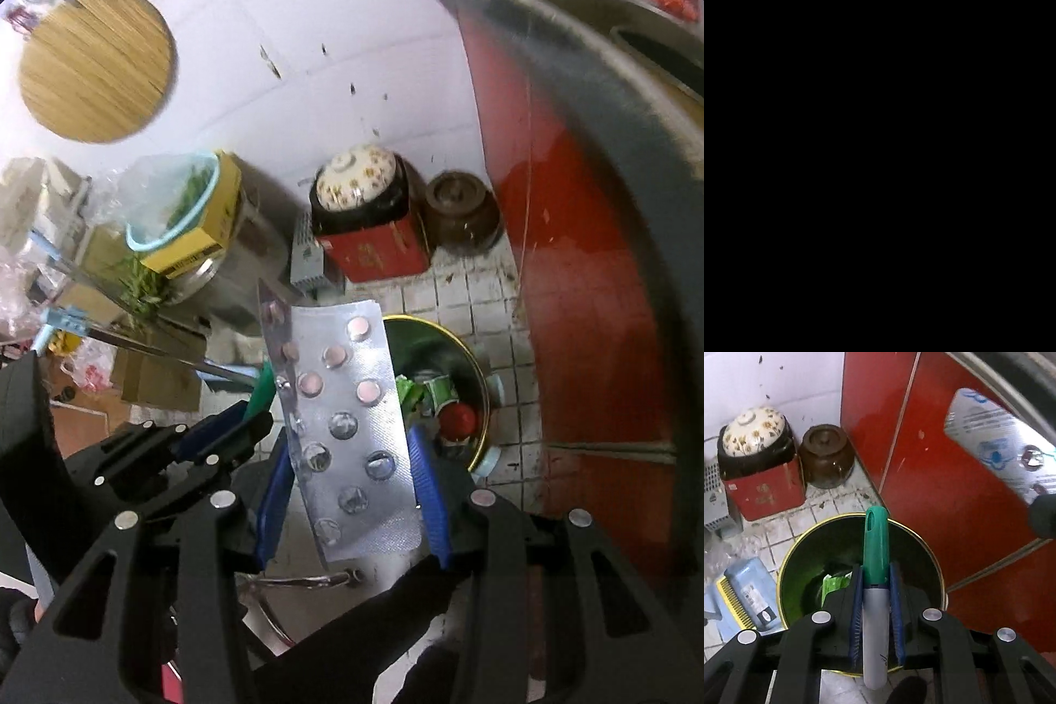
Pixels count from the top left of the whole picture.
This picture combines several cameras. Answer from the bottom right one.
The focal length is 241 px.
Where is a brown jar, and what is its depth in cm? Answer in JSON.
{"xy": [827, 455], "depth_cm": 78.8}
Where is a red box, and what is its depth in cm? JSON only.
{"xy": [766, 489], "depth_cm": 72.6}
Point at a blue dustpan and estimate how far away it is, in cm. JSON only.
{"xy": [751, 594], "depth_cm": 68.7}
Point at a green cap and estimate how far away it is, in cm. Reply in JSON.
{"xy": [875, 547], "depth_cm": 11.8}
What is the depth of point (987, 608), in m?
0.452
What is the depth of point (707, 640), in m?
0.596
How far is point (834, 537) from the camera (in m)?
0.409
